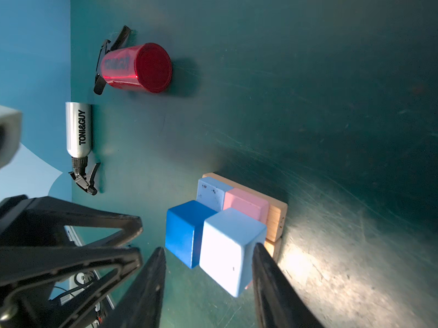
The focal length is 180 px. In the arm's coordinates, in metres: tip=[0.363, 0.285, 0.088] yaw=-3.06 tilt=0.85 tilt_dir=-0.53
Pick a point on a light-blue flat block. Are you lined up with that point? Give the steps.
Light-blue flat block: at (211, 192)
Where the gripper would land if lowered vertically: (201, 255)
Gap right in the image ≈ -0.032 m, after correcting for the viewing angle (in raw pixels, the point is right of the landing spot)
Gap up in the image ≈ 0.017 m
Image right, in the arm's axes = (cos(yaw), sin(yaw)) = (cos(-3.06), sin(-3.06)) = (-0.997, -0.082)
Image up, in the arm's axes = (-sin(yaw), cos(yaw)) = (0.082, -0.997)
Move = gap right · image right + gap up · image up = -0.032 · (-0.997, -0.082) + 0.017 · (0.082, -0.997) = (0.033, -0.014) m
Target = tip + move = (0.363, 0.285) + (0.033, -0.014) = (0.396, 0.271) m
Distance to move = √(0.033² + (-0.014)²) = 0.036 m
Lined up (within 0.02 m)? 0.036 ≥ 0.02, so no
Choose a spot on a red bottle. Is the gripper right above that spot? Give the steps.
Red bottle: at (135, 68)
Where the gripper would land if lowered vertically: (201, 255)
Gap right in the image ≈ -0.114 m
Gap up in the image ≈ 0.127 m
Image right, in the arm's axes = (cos(yaw), sin(yaw)) = (cos(-3.06), sin(-3.06)) = (-0.997, -0.082)
Image up, in the arm's axes = (-sin(yaw), cos(yaw)) = (0.082, -0.997)
Move = gap right · image right + gap up · image up = -0.114 · (-0.997, -0.082) + 0.127 · (0.082, -0.997) = (0.124, -0.117) m
Target = tip + move = (0.363, 0.285) + (0.124, -0.117) = (0.487, 0.168) m
Distance to move = √(0.124² + (-0.117)²) = 0.170 m
Lined up (within 0.02 m)? 0.170 ≥ 0.02, so no
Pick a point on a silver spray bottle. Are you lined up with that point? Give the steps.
Silver spray bottle: at (79, 131)
Where the gripper would land if lowered vertically: (201, 255)
Gap right in the image ≈ -0.399 m
Gap up in the image ≈ 0.083 m
Image right, in the arm's axes = (cos(yaw), sin(yaw)) = (cos(-3.06), sin(-3.06)) = (-0.997, -0.082)
Image up, in the arm's axes = (-sin(yaw), cos(yaw)) = (0.082, -0.997)
Move = gap right · image right + gap up · image up = -0.399 · (-0.997, -0.082) + 0.083 · (0.082, -0.997) = (0.405, -0.050) m
Target = tip + move = (0.363, 0.285) + (0.405, -0.050) = (0.768, 0.235) m
Distance to move = √(0.405² + (-0.050)²) = 0.408 m
Lined up (within 0.02 m)? 0.408 ≥ 0.02, so no
